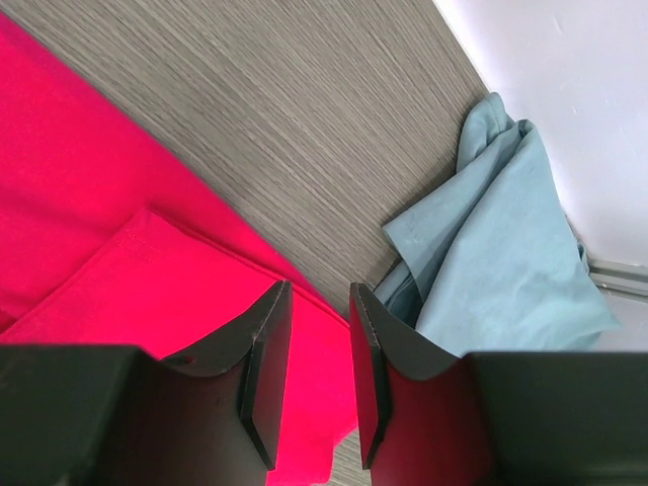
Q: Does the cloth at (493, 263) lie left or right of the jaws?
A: That's right.
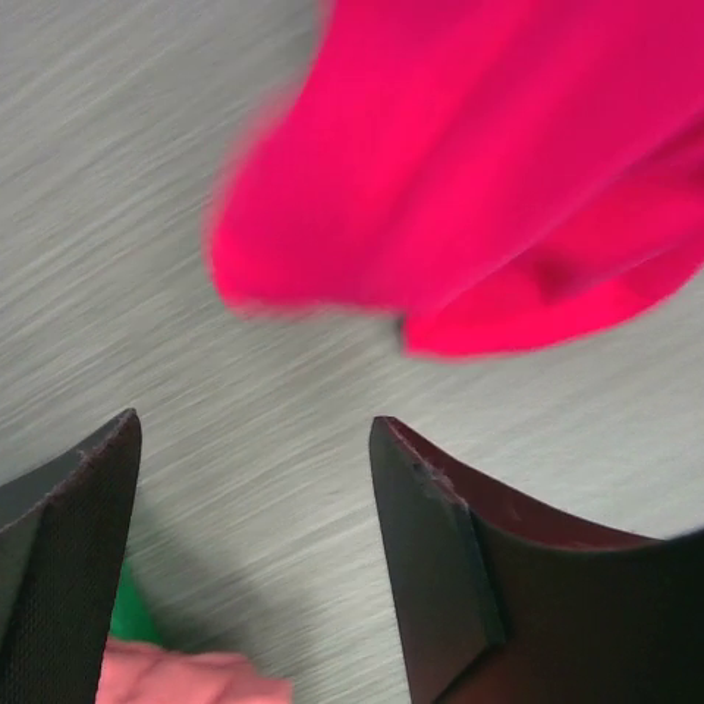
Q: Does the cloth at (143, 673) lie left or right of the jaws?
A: That's left.
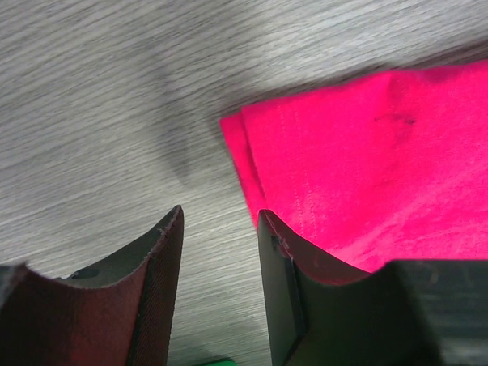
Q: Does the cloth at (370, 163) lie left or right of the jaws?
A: That's right.
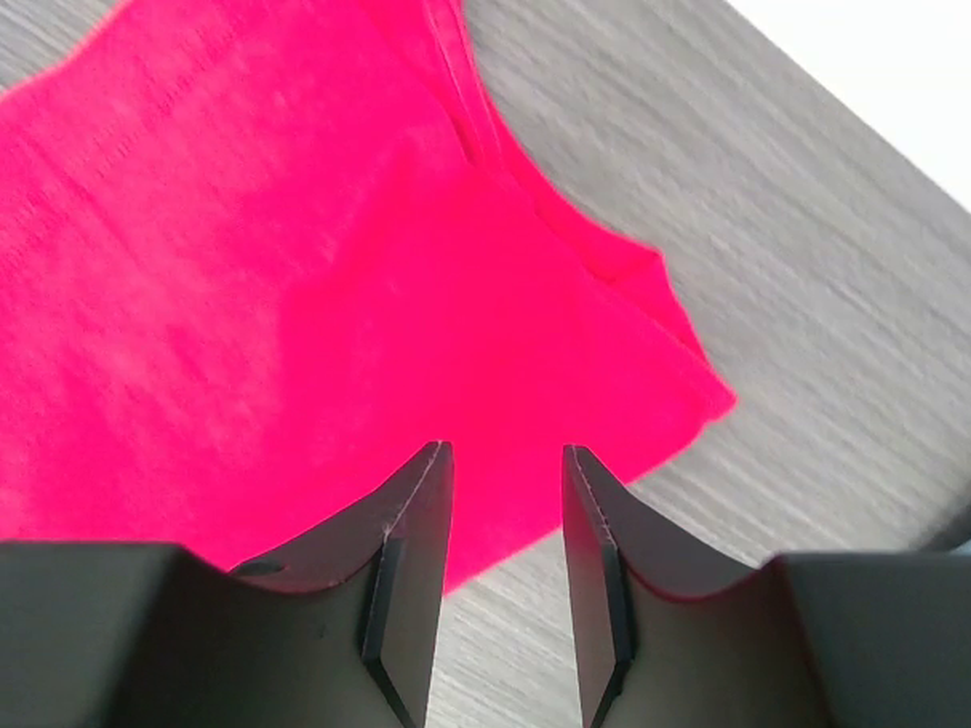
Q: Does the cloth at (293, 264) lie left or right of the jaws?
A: That's left.
